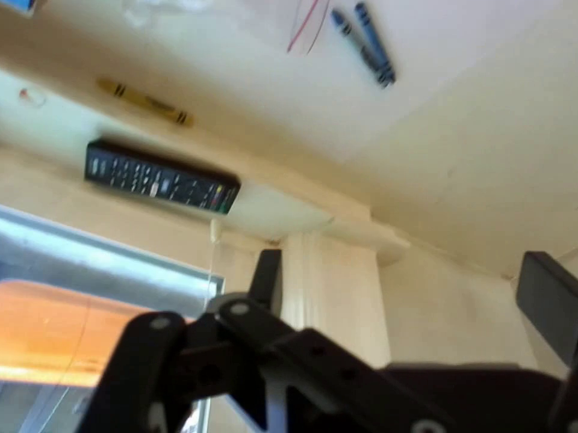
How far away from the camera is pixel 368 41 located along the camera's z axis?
1.262 ft

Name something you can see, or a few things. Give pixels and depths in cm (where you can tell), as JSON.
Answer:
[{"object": "cord", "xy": [214, 231]}, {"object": "sill", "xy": [280, 208], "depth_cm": 46.4}, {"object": "remote", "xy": [161, 180], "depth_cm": 40.7}]

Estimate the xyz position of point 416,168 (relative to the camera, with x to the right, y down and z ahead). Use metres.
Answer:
(0.151, -0.056, 0.512)

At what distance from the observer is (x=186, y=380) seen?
0.11 meters

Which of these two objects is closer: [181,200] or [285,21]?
[285,21]

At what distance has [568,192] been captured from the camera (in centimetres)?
54.8

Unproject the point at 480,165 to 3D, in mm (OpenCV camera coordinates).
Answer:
(225, -61, 507)

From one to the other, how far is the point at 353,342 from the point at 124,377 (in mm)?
370

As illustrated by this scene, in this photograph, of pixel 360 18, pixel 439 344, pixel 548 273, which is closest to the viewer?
pixel 548 273

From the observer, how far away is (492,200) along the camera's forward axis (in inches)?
22.03

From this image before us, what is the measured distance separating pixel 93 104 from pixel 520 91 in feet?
1.29

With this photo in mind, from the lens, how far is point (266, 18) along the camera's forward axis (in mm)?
368

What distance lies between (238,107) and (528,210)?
408 millimetres

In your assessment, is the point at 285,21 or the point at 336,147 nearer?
the point at 285,21

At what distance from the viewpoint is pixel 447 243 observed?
0.64m

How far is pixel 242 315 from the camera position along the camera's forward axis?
0.11m

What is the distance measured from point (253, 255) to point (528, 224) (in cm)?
39.0

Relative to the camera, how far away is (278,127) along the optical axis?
45.8cm
